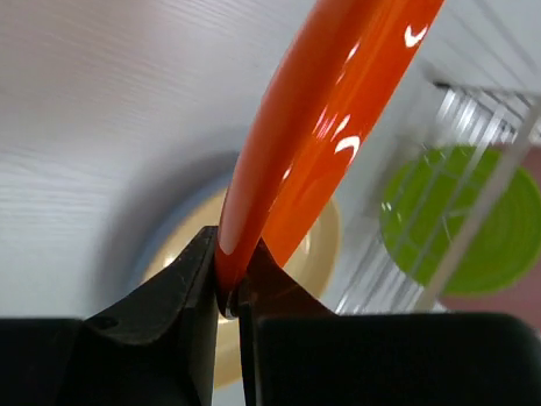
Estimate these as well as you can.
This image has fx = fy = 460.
Checking: how far is the spot at pixel (78, 42) from my camera right now, in cm?
Answer:
about 21.2cm
Which one's nearer, the spot at pixel (257, 199) or the spot at pixel (500, 171)?
Answer:
the spot at pixel (257, 199)
What depth does the camera see the spot at pixel (484, 298) at, in cm?
Answer:
about 47.3cm
Estimate depth: the spot at pixel (57, 28). In cm, please.
Answer:
about 20.3cm
how far the spot at pixel (78, 42) from the spot at pixel (500, 171)
In cm, please.
Answer:
about 34.5cm
Which is farther out, the spot at pixel (450, 65) or the spot at pixel (305, 79)?
Answer:
the spot at pixel (450, 65)
Quick check: how far is the spot at pixel (305, 79) from the spot at pixel (484, 298), in cm?
Answer:
about 46.3cm
